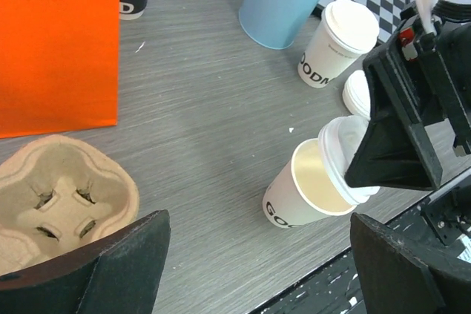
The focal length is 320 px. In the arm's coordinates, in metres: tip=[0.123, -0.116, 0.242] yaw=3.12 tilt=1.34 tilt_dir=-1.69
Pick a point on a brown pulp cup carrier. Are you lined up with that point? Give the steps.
Brown pulp cup carrier: pixel (56, 200)
Spot straight below the gripper: (176, 282)
Gap right in the image ≈ -0.122 m
Gap up in the image ≈ 0.060 m
Image right, in the arm's axes = (cos(yaw), sin(yaw)) = (cos(3.12), sin(3.12)) = (-1.000, 0.022)
Image up, in the arm's axes = (-sin(yaw), cos(yaw)) = (-0.022, -1.000)
Move = gap right × image right + gap up × image up = -0.122 × (-1.000, 0.022) + 0.060 × (-0.022, -1.000) = (0.121, -0.063) m
New position = tip + move = (0.123, -0.116) + (0.121, -0.063) = (0.244, -0.179) m
Length of the move = √(0.121² + (-0.063)²) = 0.136 m
Lined up (within 0.02 m)? 0.136 ≥ 0.02, so no
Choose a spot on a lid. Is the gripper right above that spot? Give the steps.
Lid: pixel (342, 133)
Spot straight below the gripper: (176, 282)
Gap right in the image ≈ 0.108 m
Gap up in the image ≈ 0.116 m
Image right, in the arm's axes = (cos(yaw), sin(yaw)) = (cos(3.12), sin(3.12)) = (-1.000, 0.022)
Image up, in the arm's axes = (-sin(yaw), cos(yaw)) = (-0.022, -1.000)
Move = gap right × image right + gap up × image up = 0.108 × (-1.000, 0.022) + 0.116 × (-0.022, -1.000) = (-0.111, -0.114) m
New position = tip + move = (0.123, -0.116) + (-0.111, -0.114) = (0.012, -0.230) m
Length of the move = √((-0.111)² + (-0.114)²) = 0.159 m
Lined up (within 0.02 m)? 0.159 ≥ 0.02, so no
